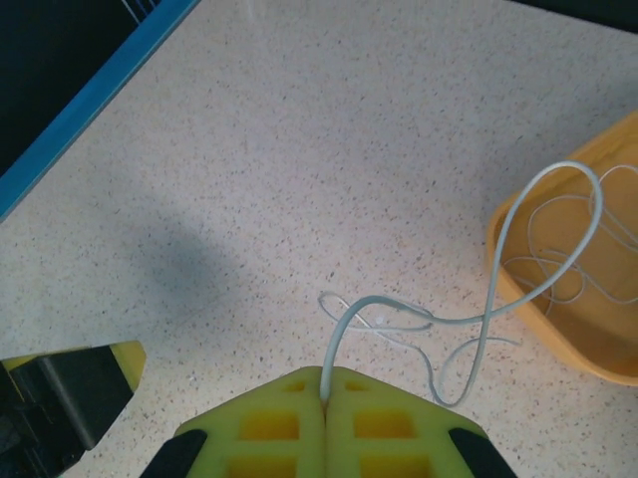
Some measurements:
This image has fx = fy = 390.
Does the camera see pixel (382, 395) at a greater distance than pixel (525, 208)? Yes or no? -> No.
What is the distance between pixel (382, 395) and the orange bin at (558, 340), measured point to point? (in centimeters) Number only. -> 25.2
What's the depth to the orange bin at (558, 340)? (in centimeters) Number only. -> 27.0
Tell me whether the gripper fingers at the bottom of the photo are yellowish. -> Yes, they are yellow-green
Can you tell how far pixel (523, 426) is from the camera? (in centimeters) Number only. -> 31.3
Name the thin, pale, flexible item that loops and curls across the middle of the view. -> A white cable or cord
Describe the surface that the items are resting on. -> A pale speckled countertop or tabletop
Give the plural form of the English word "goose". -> Geese
